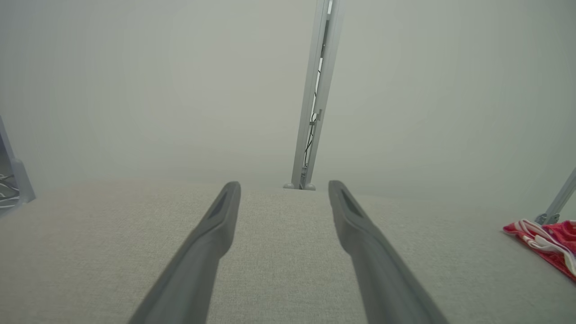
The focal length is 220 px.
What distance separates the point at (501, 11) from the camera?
Depth: 22.3 in.
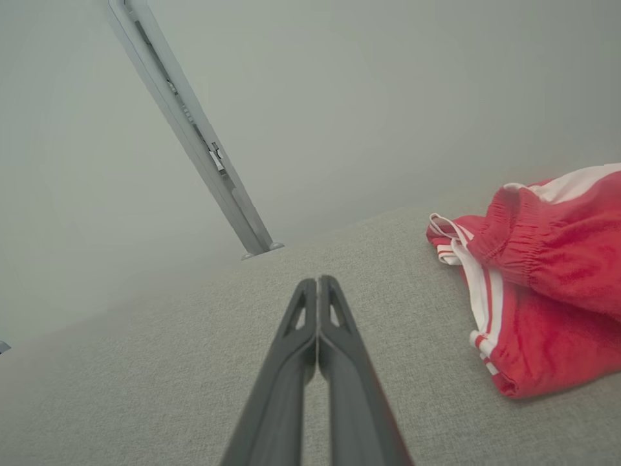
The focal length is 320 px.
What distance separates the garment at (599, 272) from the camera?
Depth: 7.1 in.
